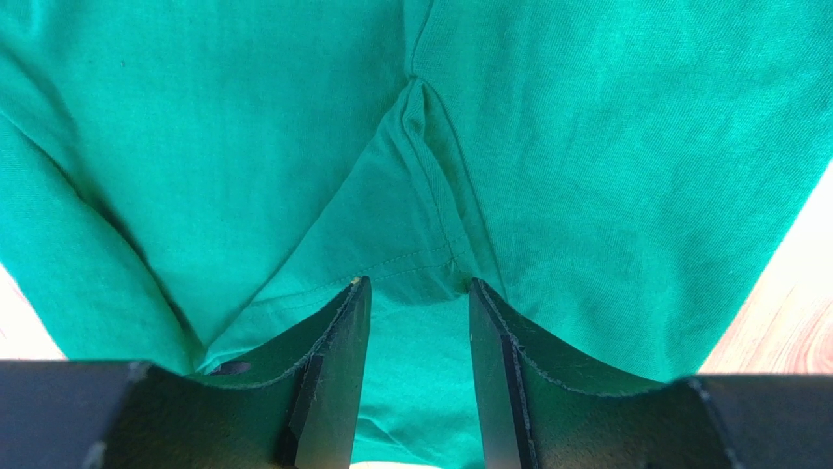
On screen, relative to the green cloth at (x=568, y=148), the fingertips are lower.
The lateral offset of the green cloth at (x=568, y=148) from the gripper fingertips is 46 millimeters right.
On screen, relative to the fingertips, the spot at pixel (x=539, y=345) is lower.
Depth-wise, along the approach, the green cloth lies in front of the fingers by 26 millimeters.
